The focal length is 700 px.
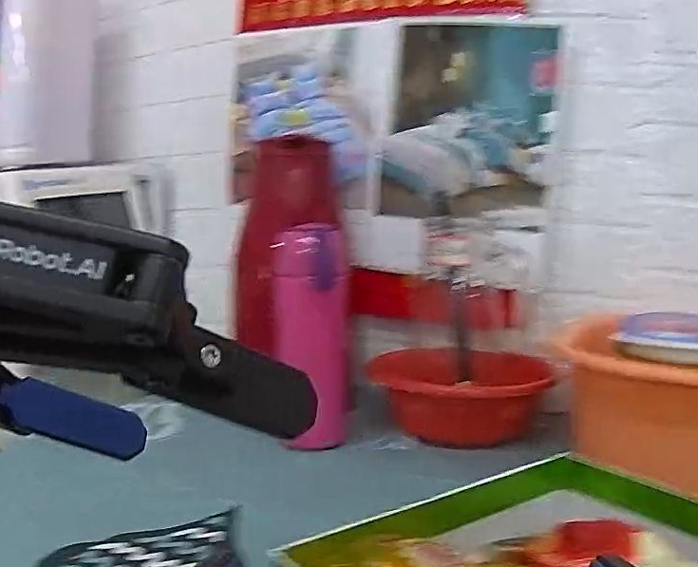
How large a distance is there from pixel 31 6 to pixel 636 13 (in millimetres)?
690

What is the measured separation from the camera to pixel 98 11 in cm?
87.1

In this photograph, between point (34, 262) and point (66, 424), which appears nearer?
point (34, 262)

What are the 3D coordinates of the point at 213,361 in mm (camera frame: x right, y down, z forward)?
(-35, 19, 177)

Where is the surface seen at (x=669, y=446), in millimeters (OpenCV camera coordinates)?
(221, 109, 443)

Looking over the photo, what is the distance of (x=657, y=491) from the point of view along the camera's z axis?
1.159 ft

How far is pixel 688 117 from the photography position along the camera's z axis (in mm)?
640

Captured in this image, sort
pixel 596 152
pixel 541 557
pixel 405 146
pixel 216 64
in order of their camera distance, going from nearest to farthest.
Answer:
1. pixel 541 557
2. pixel 596 152
3. pixel 405 146
4. pixel 216 64

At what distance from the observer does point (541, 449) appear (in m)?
0.617

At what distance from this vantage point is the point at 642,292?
67.8 centimetres

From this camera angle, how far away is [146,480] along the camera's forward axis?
0.552m

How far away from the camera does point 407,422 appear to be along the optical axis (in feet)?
2.097

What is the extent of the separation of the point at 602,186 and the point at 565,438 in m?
0.258

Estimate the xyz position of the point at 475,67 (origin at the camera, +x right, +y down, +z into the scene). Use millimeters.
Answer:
(127, -229, 714)

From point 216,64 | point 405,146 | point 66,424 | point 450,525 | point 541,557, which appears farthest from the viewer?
point 216,64

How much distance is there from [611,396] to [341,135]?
44.9cm

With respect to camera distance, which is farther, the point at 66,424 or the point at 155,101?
the point at 155,101

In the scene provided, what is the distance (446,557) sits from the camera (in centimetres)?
27.9

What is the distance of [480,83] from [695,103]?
22.2 centimetres

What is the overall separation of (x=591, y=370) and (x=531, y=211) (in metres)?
0.258

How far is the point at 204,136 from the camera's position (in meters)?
0.896

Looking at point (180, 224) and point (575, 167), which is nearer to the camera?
point (575, 167)

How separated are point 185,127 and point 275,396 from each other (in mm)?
784
